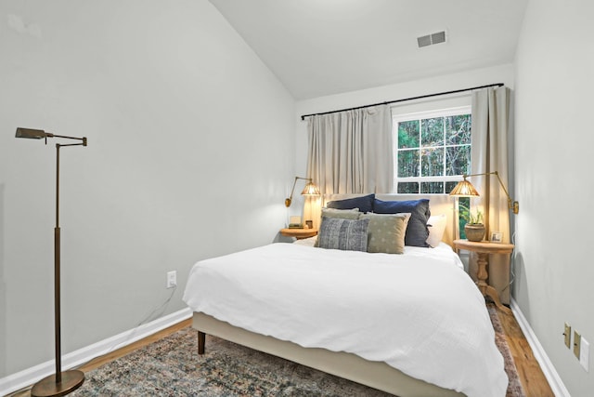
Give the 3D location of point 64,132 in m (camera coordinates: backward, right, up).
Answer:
(-1.95, -1.48, 0.42)

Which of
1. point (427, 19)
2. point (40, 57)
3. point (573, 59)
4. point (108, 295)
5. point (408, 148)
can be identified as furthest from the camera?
point (408, 148)

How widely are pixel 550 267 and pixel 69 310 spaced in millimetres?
2971

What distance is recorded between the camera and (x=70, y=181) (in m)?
1.97

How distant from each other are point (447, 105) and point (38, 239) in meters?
3.83

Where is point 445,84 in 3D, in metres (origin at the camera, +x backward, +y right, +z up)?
(-3.44, 1.67, 1.28)

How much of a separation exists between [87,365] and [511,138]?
4.07 meters

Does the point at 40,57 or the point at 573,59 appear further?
the point at 40,57

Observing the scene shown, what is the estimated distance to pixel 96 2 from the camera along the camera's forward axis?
211 cm

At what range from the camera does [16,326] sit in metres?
1.73

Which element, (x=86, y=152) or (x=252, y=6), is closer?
(x=86, y=152)

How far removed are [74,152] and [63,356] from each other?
4.24ft

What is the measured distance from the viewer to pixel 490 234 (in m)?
3.09

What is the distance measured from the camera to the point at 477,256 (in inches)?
125

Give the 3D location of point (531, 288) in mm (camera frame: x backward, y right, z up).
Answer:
(-2307, 1758, -675)

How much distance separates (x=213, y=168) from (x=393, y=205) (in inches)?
72.7

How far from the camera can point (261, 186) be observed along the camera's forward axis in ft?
12.3

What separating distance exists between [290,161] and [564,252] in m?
3.22

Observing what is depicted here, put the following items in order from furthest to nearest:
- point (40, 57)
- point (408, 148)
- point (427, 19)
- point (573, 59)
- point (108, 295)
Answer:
point (408, 148), point (427, 19), point (108, 295), point (40, 57), point (573, 59)

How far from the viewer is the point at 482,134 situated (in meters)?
3.14

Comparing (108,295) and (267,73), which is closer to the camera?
(108,295)

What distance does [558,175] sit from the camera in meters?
1.69

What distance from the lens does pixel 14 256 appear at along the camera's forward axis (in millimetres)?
1726
